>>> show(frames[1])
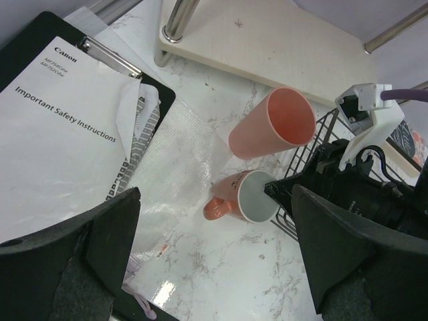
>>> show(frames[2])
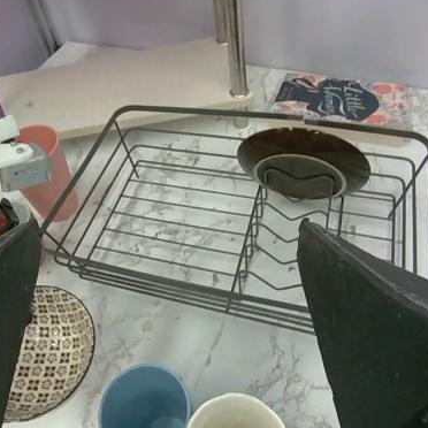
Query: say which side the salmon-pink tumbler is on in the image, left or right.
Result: Left
